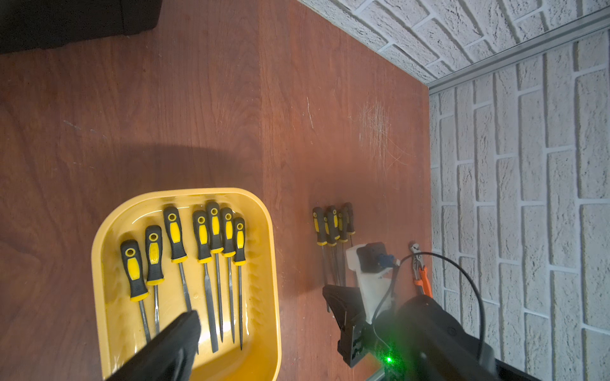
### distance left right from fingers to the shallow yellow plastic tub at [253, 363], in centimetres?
6.4 to the left

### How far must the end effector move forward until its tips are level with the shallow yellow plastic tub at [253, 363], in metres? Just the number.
0.098

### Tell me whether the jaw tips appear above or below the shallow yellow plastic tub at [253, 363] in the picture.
above

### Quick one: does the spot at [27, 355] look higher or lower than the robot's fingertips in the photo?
lower

